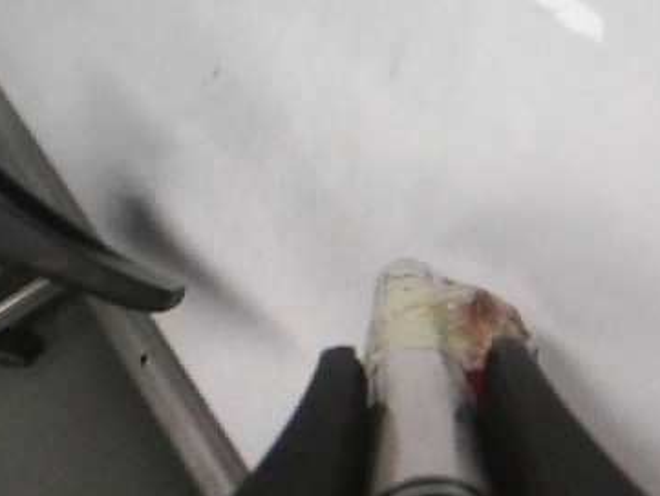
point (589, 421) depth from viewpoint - 206 millimetres
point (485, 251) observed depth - 223 millimetres
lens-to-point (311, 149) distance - 261 millimetres
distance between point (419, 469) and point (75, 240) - 163 millimetres
